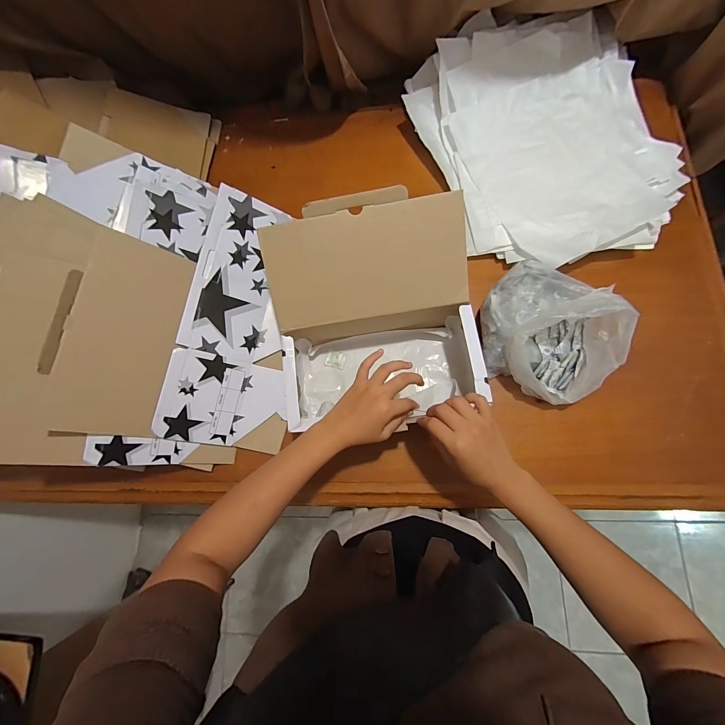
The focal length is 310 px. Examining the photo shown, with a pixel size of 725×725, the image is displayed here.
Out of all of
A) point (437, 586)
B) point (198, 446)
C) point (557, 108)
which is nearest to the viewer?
point (437, 586)

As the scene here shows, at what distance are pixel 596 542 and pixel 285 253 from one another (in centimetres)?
49.4

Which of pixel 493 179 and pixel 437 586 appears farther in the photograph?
pixel 493 179

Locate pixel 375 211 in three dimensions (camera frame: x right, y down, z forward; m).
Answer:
(0.017, -0.199, 0.413)

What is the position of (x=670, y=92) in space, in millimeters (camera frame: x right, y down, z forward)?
(584, -511, 593)

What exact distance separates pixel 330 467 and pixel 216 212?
460mm

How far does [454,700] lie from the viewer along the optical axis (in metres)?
0.17

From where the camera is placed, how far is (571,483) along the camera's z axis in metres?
0.48

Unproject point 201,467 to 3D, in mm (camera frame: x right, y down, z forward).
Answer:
(-267, 174, 520)

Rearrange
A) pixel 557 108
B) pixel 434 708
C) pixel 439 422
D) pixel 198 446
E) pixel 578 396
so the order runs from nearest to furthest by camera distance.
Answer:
pixel 434 708 → pixel 439 422 → pixel 578 396 → pixel 198 446 → pixel 557 108

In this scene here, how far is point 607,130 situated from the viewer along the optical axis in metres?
0.54

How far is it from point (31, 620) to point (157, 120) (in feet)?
4.02

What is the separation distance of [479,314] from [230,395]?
440 mm

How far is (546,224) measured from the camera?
52.4cm

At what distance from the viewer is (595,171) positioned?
0.53m

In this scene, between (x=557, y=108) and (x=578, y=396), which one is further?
(x=557, y=108)

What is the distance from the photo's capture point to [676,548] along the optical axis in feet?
3.41

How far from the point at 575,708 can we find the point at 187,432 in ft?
1.69

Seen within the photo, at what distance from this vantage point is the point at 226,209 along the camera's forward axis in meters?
0.52

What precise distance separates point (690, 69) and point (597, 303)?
515mm

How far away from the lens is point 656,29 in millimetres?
530

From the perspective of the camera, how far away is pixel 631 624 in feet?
0.94
